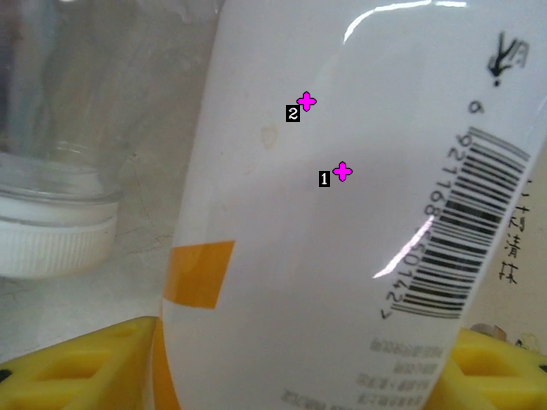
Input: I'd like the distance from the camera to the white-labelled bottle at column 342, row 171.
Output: That's 5.1 cm.
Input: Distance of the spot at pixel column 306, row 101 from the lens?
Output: 5.2 cm, roughly.
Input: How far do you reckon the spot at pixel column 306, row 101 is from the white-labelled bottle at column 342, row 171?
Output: Around 1.2 cm, point to point.
